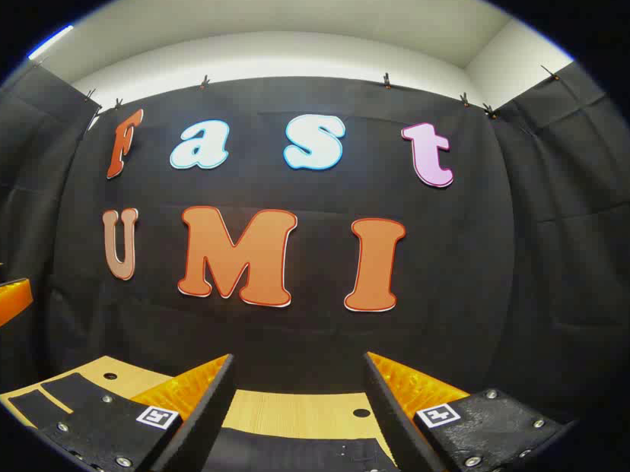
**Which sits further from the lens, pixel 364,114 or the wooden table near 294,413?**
pixel 364,114

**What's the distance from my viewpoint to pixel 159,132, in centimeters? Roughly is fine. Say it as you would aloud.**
seventy-five centimetres

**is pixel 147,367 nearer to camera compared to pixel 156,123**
yes

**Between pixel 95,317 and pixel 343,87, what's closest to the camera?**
pixel 95,317

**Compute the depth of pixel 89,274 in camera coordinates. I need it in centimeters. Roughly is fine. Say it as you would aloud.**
sixty-two centimetres

